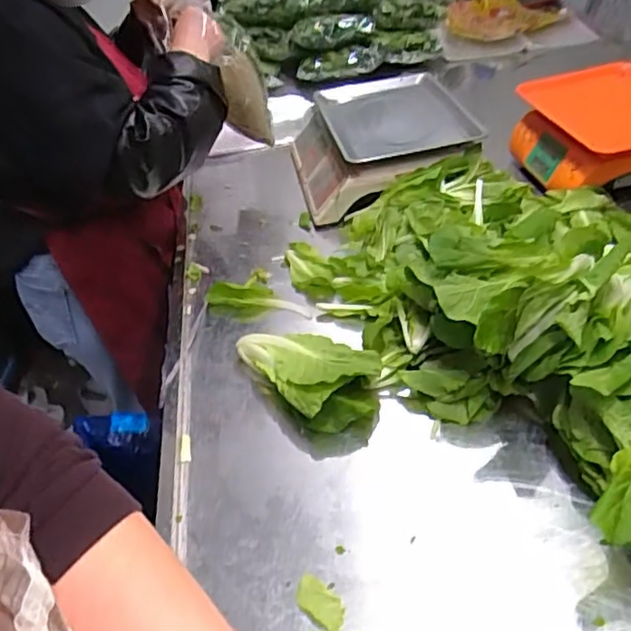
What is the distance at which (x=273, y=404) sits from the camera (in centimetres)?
82.4

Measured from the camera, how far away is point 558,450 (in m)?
0.717

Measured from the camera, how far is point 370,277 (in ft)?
3.170

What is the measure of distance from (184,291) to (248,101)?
1.273 ft

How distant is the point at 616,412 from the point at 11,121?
2.728 ft

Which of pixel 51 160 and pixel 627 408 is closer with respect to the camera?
pixel 627 408

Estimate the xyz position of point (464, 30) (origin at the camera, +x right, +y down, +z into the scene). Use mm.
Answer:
(420, -805, 1822)

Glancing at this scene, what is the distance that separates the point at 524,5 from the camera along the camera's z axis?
1.827 m

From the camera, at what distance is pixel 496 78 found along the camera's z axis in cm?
181.6

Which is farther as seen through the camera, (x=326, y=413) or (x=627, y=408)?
(x=326, y=413)

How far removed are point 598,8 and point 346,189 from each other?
1456 millimetres

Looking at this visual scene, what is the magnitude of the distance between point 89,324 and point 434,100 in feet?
2.557

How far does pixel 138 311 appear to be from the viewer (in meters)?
1.121

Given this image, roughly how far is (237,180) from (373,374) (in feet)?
2.731

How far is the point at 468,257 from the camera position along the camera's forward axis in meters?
0.780

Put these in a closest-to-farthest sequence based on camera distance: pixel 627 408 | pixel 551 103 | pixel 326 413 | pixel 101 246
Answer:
pixel 627 408 → pixel 326 413 → pixel 101 246 → pixel 551 103

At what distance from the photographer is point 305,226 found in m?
1.127

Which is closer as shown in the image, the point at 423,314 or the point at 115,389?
the point at 423,314

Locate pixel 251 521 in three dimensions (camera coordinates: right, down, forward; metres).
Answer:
(-0.069, 0.222, 0.682)

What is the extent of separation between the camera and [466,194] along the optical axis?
103.6cm

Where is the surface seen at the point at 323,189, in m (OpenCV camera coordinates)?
(0.014, -0.229, 1.167)

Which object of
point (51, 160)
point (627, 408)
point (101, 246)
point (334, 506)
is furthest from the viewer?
point (101, 246)

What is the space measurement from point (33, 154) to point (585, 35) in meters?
1.490
